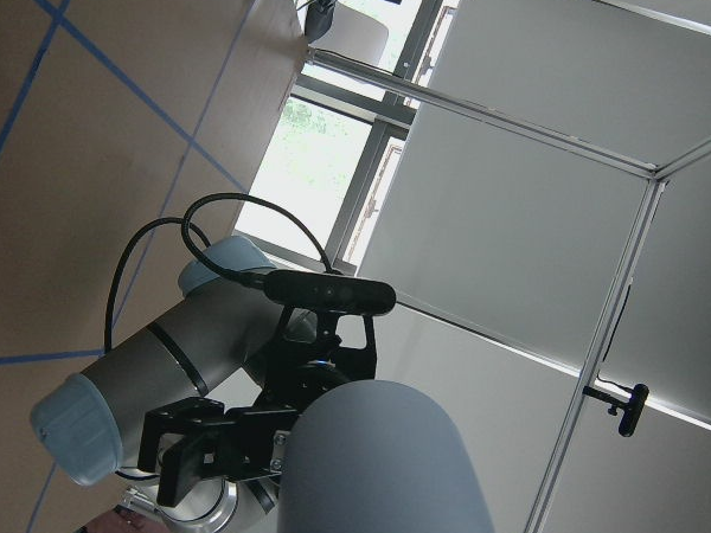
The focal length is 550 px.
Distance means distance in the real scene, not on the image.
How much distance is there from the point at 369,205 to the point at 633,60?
1.417m

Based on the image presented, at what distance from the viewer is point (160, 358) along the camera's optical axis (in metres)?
0.445

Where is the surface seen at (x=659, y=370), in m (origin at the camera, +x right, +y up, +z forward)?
(1.346, -0.459, 2.433)

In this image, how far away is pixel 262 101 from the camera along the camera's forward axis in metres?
1.238

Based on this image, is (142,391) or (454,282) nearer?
(142,391)

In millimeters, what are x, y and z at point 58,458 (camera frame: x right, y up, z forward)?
(-211, -137, 388)

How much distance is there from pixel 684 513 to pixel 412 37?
255.7 cm

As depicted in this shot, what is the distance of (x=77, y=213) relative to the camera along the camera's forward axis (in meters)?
0.742

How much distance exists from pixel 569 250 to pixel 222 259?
2.312m

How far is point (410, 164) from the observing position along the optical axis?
259.7cm

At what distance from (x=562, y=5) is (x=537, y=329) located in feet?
5.083

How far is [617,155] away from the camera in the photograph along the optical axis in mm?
1290

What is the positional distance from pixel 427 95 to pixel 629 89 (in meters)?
1.709

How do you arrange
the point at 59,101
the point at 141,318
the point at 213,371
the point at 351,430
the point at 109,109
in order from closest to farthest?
the point at 351,430 < the point at 213,371 < the point at 59,101 < the point at 109,109 < the point at 141,318

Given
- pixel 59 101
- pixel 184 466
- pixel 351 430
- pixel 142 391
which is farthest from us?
pixel 59 101

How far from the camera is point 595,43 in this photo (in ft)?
8.533

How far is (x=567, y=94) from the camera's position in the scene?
259.5cm

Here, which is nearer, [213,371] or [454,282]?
[213,371]

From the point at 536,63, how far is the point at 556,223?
775 mm

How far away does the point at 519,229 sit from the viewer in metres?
2.533

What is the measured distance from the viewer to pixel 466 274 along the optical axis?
99.89 inches

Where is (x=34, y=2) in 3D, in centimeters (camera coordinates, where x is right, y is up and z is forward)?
(-31.9, 26.2, 54.4)

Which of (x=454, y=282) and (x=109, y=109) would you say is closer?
(x=109, y=109)
